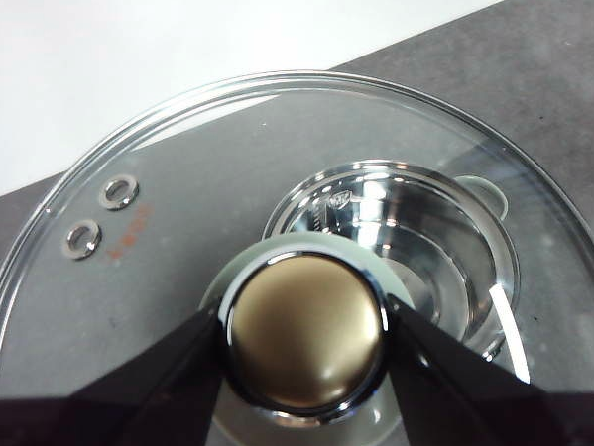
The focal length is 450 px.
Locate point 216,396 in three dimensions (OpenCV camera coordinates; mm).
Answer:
(-21, 45, 117)

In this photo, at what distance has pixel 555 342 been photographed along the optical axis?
50.2 cm

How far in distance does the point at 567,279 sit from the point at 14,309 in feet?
1.871

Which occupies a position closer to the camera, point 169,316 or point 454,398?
point 454,398

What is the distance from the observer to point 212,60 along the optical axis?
68.9 centimetres

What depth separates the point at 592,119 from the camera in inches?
27.47

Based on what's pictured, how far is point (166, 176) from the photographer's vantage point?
0.688 meters

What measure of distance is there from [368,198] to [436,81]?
1.296ft

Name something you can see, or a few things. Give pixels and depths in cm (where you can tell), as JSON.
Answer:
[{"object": "open pot", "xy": [416, 245], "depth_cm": 51.9}, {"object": "glass lid", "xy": [168, 230]}]

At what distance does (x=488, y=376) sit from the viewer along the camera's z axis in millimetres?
85

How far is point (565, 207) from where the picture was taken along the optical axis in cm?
19.0

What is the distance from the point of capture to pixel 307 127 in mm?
728

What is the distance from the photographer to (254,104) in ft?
2.526

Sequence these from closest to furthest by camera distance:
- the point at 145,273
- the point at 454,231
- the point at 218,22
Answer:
the point at 454,231
the point at 145,273
the point at 218,22

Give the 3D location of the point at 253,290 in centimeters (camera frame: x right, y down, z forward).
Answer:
(-1.1, 1.7, 11.0)

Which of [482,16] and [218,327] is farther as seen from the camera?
[482,16]

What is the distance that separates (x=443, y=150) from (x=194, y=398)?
64.4 cm

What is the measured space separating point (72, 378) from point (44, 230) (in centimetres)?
38.6
